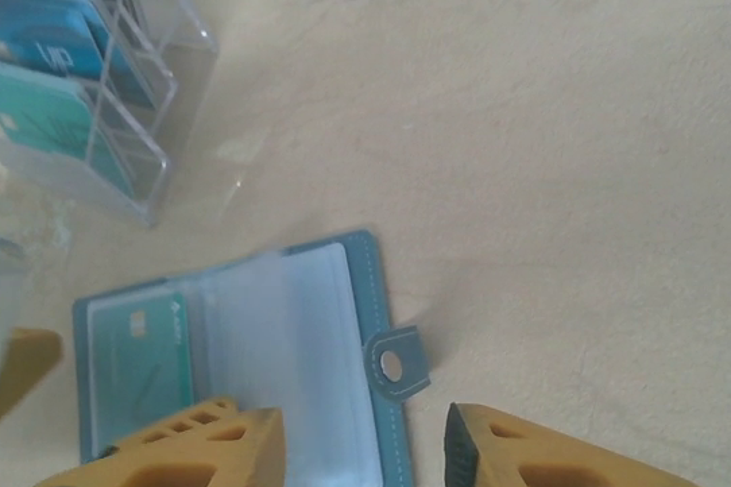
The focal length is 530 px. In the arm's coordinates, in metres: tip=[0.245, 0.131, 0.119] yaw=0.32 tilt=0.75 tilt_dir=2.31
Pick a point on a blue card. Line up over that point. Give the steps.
Blue card: at (38, 33)
Spot straight below the gripper: (475, 391)
Gap right in the picture ≈ -0.174 m
Gap up in the picture ≈ 0.149 m
Picture right, in the arm's axes = (cos(yaw), sin(yaw)) = (cos(0.32), sin(0.32)) = (0.949, 0.315)
Picture up, in the arm's axes = (-sin(yaw), cos(yaw)) = (-0.315, 0.949)
Move = gap right · picture right + gap up · picture up = -0.174 · (0.949, 0.315) + 0.149 · (-0.315, 0.949) = (-0.212, 0.087) m
Target = tip + move = (0.245, 0.131) + (-0.212, 0.087) = (0.033, 0.218) m
Length of the move = √((-0.212)² + 0.087²) = 0.229 m
Already lined up (within 0.02 m)? 0.229 ≥ 0.02, so no
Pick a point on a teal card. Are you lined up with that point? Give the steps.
Teal card: at (31, 115)
Spot straight below the gripper: (475, 391)
Gap right in the picture ≈ -0.196 m
Gap up in the picture ≈ 0.121 m
Picture right, in the arm's axes = (cos(yaw), sin(yaw)) = (cos(0.32), sin(0.32)) = (0.949, 0.315)
Picture up, in the arm's axes = (-sin(yaw), cos(yaw)) = (-0.315, 0.949)
Move = gap right · picture right + gap up · picture up = -0.196 · (0.949, 0.315) + 0.121 · (-0.315, 0.949) = (-0.224, 0.053) m
Target = tip + move = (0.245, 0.131) + (-0.224, 0.053) = (0.021, 0.184) m
Length of the move = √((-0.224)² + 0.053²) = 0.230 m
Lined up (within 0.02 m)? 0.230 ≥ 0.02, so no
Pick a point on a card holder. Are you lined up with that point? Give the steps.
Card holder: at (302, 379)
Spot straight below the gripper: (475, 391)
Gap right in the picture ≈ -0.070 m
Gap up in the picture ≈ 0.002 m
Picture right, in the arm's axes = (cos(yaw), sin(yaw)) = (cos(0.32), sin(0.32)) = (0.949, 0.315)
Picture up, in the arm's axes = (-sin(yaw), cos(yaw)) = (-0.315, 0.949)
Move = gap right · picture right + gap up · picture up = -0.070 · (0.949, 0.315) + 0.002 · (-0.315, 0.949) = (-0.067, -0.020) m
Target = tip + move = (0.245, 0.131) + (-0.067, -0.020) = (0.178, 0.111) m
Length of the move = √((-0.067)² + (-0.020)²) = 0.070 m
Lined up (within 0.02 m)? 0.070 ≥ 0.02, so no
